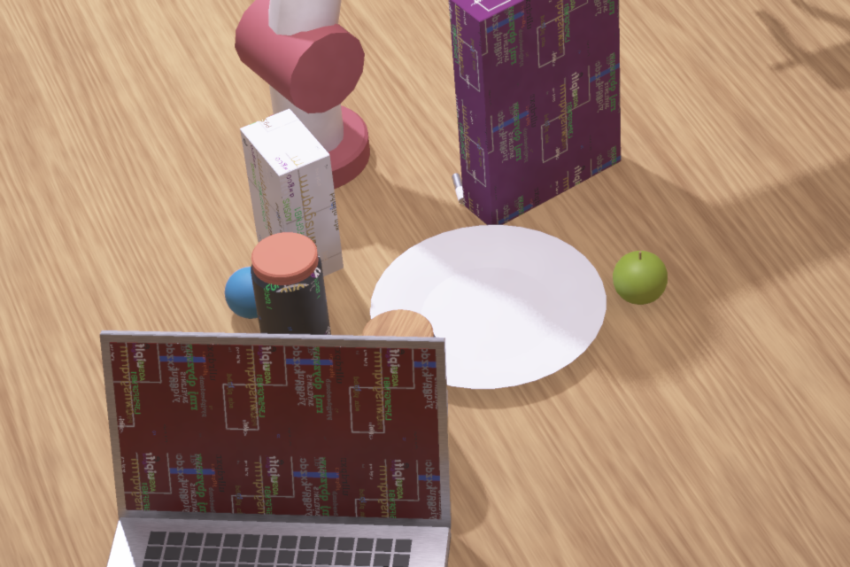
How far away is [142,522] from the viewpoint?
7.544 feet

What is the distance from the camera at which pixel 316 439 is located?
88.27 inches

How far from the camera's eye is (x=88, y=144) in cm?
276.2

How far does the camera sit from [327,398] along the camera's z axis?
222.1 cm

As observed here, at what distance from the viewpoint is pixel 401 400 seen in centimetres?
221.3

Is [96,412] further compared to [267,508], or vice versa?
[96,412]

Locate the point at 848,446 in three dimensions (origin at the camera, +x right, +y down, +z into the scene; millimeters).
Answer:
(430, 166, 2326)

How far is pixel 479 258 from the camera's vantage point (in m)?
2.557

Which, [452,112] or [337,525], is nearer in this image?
[337,525]

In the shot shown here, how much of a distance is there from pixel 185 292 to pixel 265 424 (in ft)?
1.181

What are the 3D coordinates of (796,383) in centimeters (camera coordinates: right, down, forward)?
(38.8, 10.4, 239.5)

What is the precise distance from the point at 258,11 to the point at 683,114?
52.5 centimetres

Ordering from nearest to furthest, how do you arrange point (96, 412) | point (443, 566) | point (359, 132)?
point (443, 566)
point (96, 412)
point (359, 132)

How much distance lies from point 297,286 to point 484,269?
27.4 cm

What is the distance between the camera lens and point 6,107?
282.5 centimetres

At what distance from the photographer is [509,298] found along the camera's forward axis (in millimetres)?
2512

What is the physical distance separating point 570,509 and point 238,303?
1.473 feet
